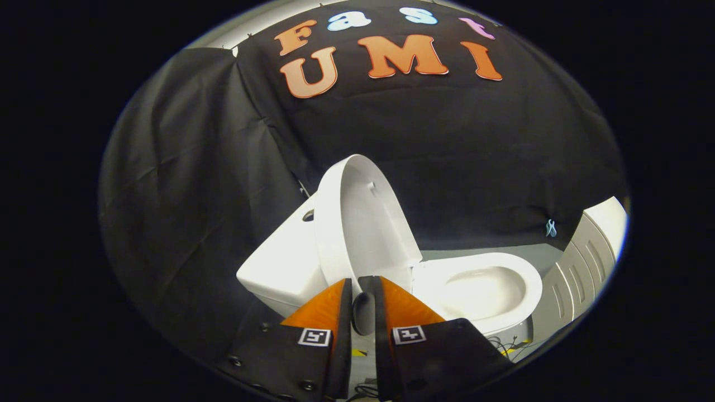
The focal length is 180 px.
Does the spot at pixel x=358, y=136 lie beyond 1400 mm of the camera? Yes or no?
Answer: no
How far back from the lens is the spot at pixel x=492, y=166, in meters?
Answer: 0.777 m
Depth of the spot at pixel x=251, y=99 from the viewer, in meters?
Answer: 0.712 m
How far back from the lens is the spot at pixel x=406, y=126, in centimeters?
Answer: 77.5 cm
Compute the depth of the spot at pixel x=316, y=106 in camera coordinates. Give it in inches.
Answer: 30.9 in
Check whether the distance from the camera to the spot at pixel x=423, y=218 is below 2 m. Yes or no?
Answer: yes
